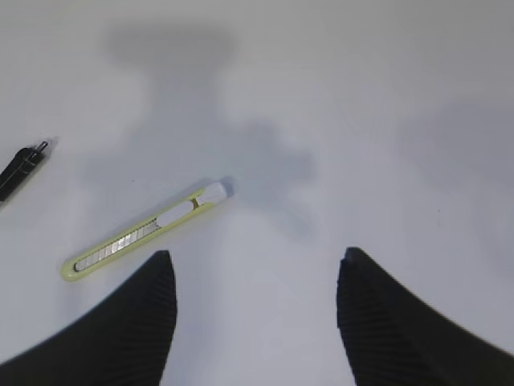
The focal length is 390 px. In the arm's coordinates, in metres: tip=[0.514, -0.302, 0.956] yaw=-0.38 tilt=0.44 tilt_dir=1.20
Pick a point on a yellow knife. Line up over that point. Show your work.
Yellow knife: pixel (144, 228)
Spot straight below the gripper: (251, 215)
Gap right in the picture ≈ -0.075 m
Gap up in the picture ≈ -0.009 m
Picture right, in the arm's axes = (cos(yaw), sin(yaw)) = (cos(-0.38), sin(-0.38)) = (0.929, -0.371)
Picture up, in the arm's axes = (-sin(yaw), cos(yaw)) = (0.371, 0.929)
Move = gap right × picture right + gap up × picture up = -0.075 × (0.929, -0.371) + (-0.009) × (0.371, 0.929) = (-0.073, 0.019) m
New position = tip + move = (0.514, -0.302) + (-0.073, 0.019) = (0.441, -0.283) m
Distance to move = √((-0.073)² + 0.019²) = 0.075 m
Lined up before the move (within 0.02 m)? 0.075 ≥ 0.02, so no
